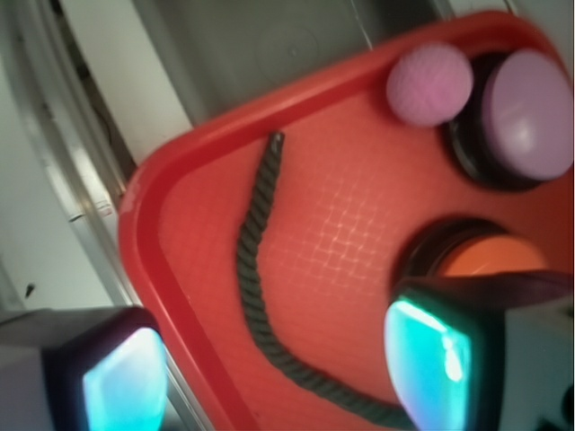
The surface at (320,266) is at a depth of 17 cm.
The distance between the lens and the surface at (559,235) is 17 cm.
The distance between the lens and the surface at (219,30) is 17 cm.
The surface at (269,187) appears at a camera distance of 16 cm.
